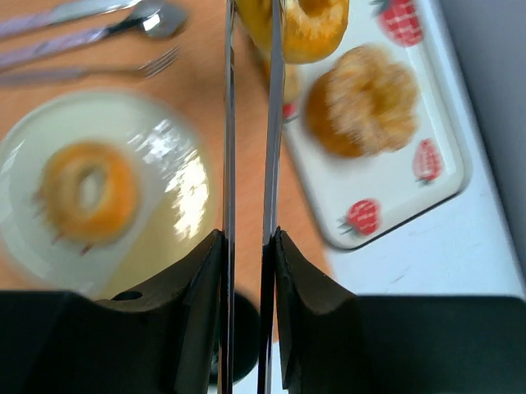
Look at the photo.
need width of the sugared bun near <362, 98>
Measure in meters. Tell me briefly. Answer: It's about 0.125 meters across.
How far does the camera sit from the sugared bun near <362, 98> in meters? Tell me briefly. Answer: Around 0.351 meters.
